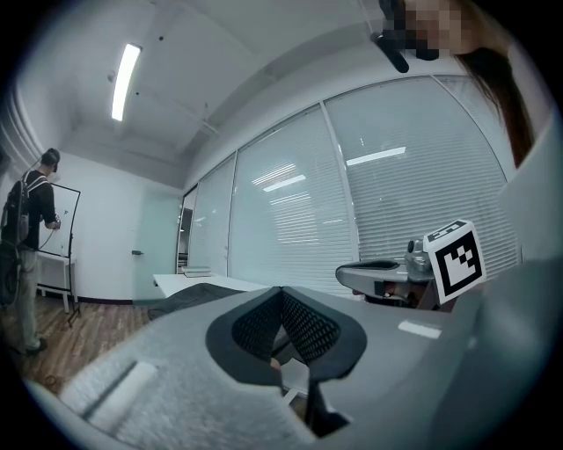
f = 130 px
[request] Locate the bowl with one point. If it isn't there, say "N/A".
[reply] N/A
[request] Find the bag and give the pixel. If it isn't there, say "N/A".
[reply] (198, 295)
[request] distance point (180, 285) and point (325, 323)
No need to be exact.
[reply] 102 cm.
